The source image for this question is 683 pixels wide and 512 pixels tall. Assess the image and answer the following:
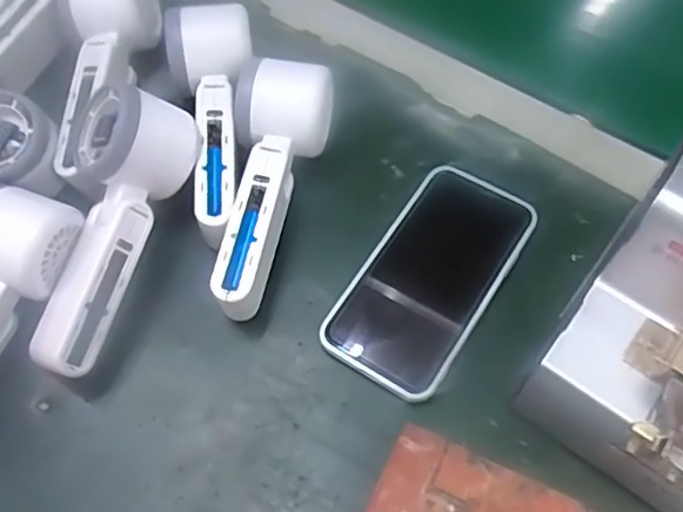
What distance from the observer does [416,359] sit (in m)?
0.38

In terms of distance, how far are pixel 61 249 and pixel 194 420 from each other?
0.12 m

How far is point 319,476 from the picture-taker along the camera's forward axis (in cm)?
35.8

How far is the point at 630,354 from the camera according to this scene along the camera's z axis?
30.3 centimetres

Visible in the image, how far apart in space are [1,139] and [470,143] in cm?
29.0

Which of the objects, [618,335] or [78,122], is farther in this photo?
[78,122]

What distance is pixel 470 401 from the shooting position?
37.2 cm

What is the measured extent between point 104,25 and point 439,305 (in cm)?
28.0

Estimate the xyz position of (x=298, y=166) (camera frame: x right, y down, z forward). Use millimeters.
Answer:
(-28, -58, 434)

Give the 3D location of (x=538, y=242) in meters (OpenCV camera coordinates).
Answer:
(0.119, -0.008, 0.409)

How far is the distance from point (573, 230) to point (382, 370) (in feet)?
0.47

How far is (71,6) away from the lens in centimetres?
43.9

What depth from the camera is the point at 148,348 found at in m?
0.39

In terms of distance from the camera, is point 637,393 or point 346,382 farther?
point 346,382

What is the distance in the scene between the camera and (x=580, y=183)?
422 millimetres

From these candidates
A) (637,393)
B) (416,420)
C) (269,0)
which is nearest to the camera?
(637,393)

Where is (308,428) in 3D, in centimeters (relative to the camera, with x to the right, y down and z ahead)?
(-1.8, 9.4, 36.9)

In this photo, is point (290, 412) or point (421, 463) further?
point (290, 412)

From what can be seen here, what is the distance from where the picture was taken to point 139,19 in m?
0.45

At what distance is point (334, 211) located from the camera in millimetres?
429

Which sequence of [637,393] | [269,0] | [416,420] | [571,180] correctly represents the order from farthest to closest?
[269,0] > [571,180] > [416,420] > [637,393]

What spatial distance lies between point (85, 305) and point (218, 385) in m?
0.08

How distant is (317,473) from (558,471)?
5.03 inches
